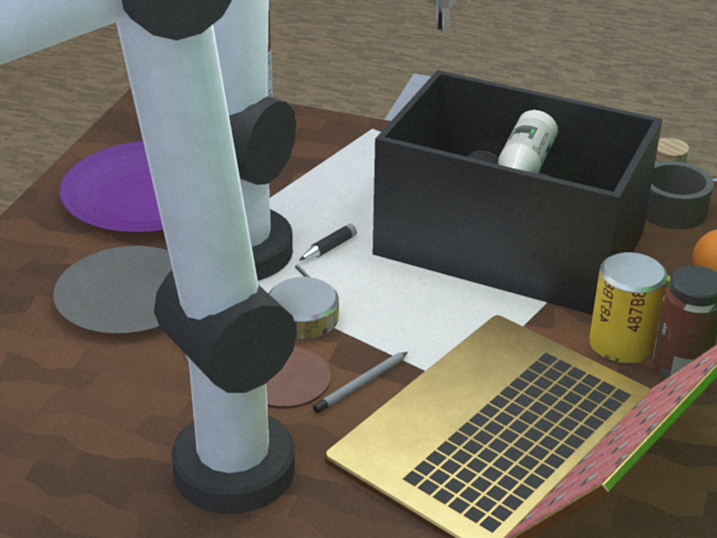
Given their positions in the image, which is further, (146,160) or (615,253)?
(146,160)

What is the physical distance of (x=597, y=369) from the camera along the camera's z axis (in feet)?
4.673

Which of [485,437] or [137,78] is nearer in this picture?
[137,78]

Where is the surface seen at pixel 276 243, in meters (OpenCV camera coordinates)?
(-0.102, -0.031, 1.577)

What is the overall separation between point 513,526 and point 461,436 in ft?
0.434

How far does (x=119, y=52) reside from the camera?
3929 mm

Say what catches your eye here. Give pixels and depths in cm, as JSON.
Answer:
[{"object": "laptop", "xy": [511, 433], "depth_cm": 133.7}, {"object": "plate", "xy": [113, 289], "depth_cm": 155.0}]

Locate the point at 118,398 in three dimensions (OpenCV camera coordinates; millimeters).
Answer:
(-264, 142, 1395)

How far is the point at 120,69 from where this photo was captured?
3.835 meters

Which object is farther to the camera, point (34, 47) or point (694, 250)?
point (694, 250)

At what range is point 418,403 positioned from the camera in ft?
4.513

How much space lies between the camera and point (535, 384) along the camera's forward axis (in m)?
1.401

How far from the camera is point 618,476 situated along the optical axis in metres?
1.066

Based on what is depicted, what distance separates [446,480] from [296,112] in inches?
31.69

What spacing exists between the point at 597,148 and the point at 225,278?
679 millimetres

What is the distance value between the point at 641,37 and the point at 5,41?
3430 millimetres

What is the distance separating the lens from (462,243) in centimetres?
155.0

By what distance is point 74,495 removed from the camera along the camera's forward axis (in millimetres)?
1277
